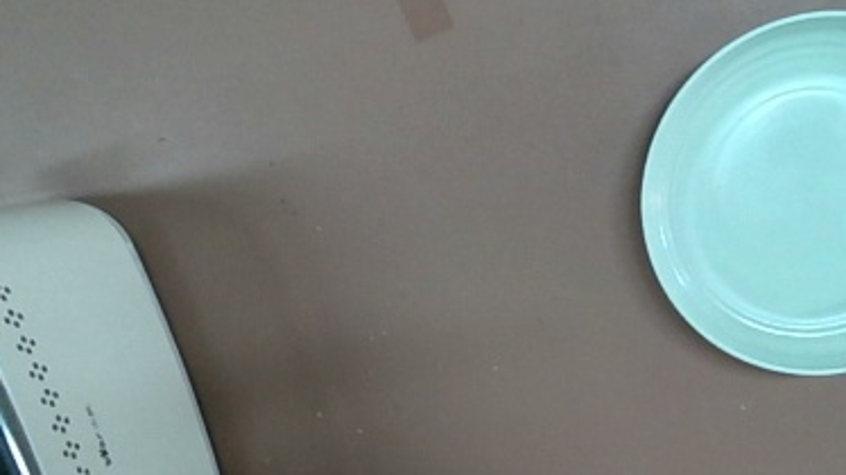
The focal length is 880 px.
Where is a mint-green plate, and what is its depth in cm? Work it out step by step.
Location: (826, 184)
Edge pixels: (826, 12), (826, 374)
Size in pixels = 374 − 12 = 362 px
Physical size ≈ 20.1 cm
Distance from the camera = focal length × physical size ÷ size in pixels = 880 × 20.1 ÷ 362 = 48.9 cm
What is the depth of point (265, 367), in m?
0.549
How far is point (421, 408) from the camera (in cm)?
54.6
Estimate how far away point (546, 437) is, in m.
0.543
